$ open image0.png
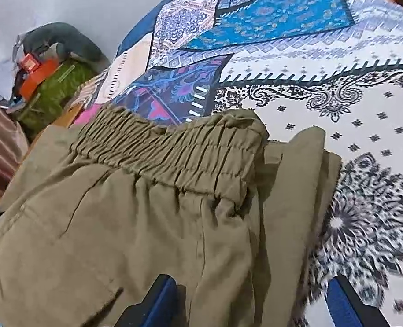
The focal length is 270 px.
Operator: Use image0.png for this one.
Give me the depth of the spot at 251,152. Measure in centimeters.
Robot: approx. 14.2 centimetres
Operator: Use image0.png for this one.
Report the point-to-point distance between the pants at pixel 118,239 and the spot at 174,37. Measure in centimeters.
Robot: approx. 53.8 centimetres
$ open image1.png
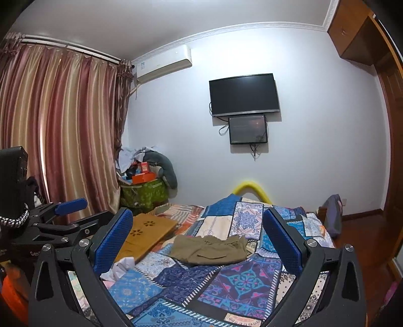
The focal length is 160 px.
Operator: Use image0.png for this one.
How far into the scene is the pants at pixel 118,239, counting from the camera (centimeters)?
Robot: approx. 13.4 centimetres
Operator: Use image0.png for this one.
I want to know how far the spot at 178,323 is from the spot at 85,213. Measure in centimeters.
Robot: approx. 8.7 centimetres
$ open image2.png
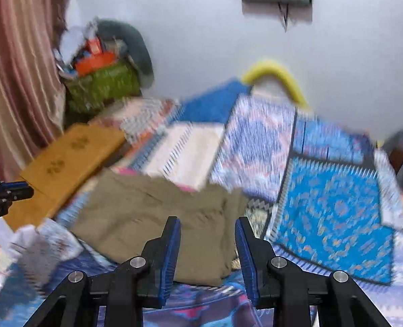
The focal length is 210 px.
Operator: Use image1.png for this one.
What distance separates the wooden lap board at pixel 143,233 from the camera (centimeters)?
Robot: approx. 82.3 centimetres
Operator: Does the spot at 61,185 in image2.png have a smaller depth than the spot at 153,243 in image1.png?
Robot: yes
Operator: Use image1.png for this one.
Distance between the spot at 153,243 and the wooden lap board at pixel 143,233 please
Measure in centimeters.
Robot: approx. 12.5 centimetres
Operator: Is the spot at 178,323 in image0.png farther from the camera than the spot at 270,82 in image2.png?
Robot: no
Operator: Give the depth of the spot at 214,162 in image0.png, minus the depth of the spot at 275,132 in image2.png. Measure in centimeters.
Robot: -35.6 centimetres
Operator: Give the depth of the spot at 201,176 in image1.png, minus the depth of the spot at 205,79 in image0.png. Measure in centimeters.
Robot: 156.7 centimetres
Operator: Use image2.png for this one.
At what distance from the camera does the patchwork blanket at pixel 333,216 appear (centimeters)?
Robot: approx. 30.8 centimetres
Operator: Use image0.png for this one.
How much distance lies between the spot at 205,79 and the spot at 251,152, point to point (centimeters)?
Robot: approx. 15.3 centimetres
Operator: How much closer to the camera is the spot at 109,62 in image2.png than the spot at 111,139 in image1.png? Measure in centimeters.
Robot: 61.5 centimetres
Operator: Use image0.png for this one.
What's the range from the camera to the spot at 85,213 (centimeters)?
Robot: approx. 14.9 centimetres
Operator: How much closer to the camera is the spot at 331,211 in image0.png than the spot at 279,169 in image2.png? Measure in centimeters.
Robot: 30.9 centimetres
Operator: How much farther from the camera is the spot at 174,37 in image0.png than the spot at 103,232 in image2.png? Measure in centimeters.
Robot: 24.6 centimetres
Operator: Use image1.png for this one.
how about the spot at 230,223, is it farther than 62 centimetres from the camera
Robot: yes
